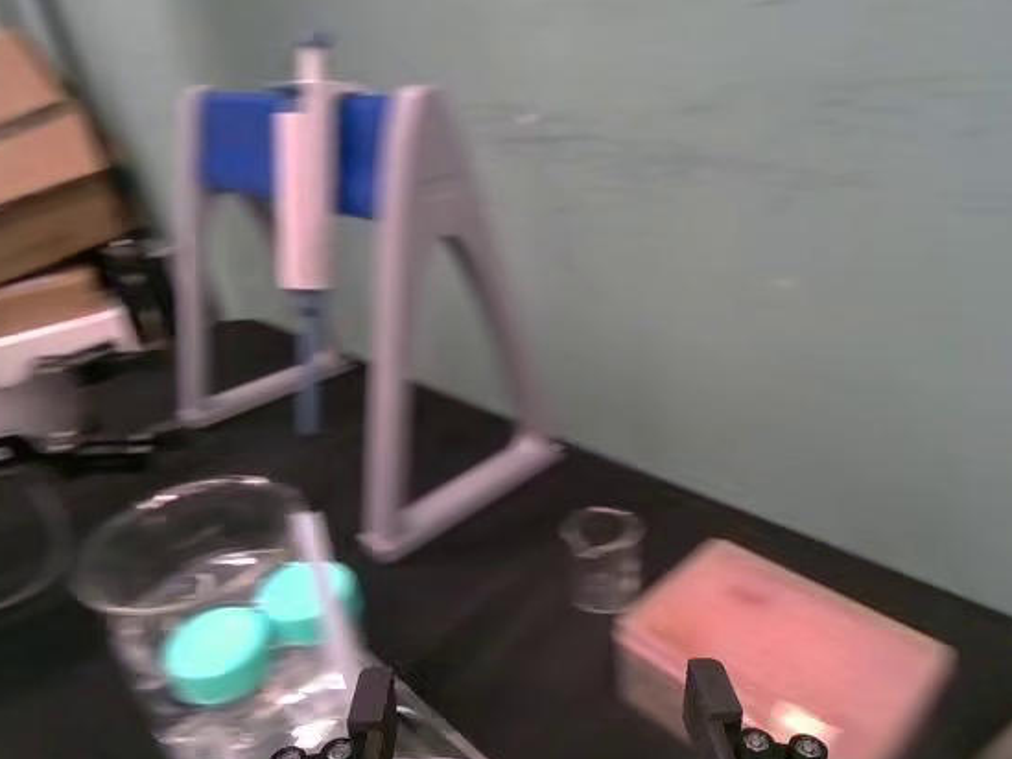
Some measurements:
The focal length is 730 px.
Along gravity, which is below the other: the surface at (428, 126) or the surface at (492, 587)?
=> The surface at (492, 587)
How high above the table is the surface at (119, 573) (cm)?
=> About 10.1 centimetres
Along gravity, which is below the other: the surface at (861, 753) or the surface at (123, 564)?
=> The surface at (861, 753)
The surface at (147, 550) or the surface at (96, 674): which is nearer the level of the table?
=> The surface at (96, 674)
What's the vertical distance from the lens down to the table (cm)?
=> About 30.6 centimetres
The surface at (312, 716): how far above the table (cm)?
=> About 8.1 centimetres
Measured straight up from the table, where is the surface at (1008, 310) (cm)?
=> About 7.0 centimetres
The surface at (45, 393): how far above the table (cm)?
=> About 12.8 centimetres
